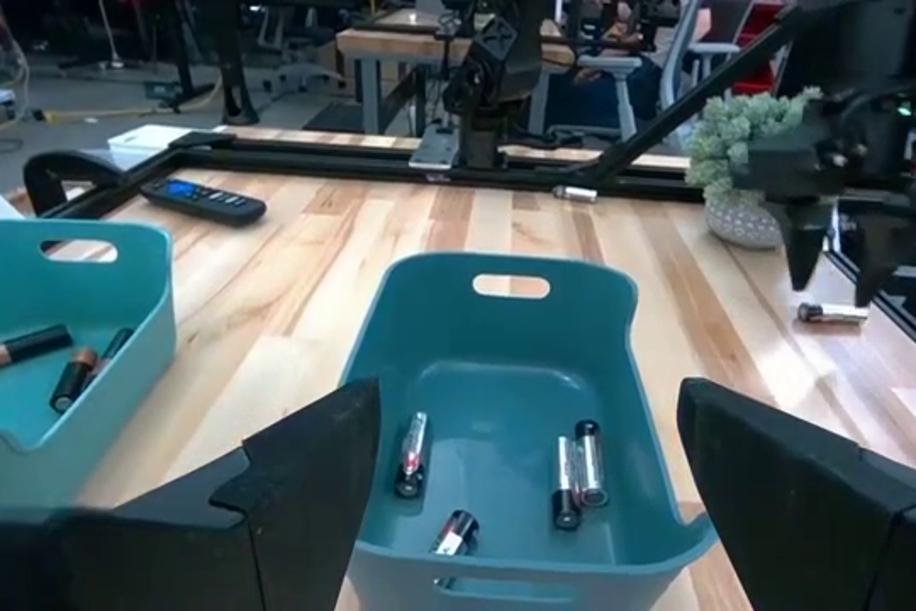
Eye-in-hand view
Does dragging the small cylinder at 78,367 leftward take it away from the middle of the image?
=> yes
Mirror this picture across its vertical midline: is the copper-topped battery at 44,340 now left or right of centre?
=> right
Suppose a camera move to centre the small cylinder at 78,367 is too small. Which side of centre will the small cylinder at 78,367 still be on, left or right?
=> left
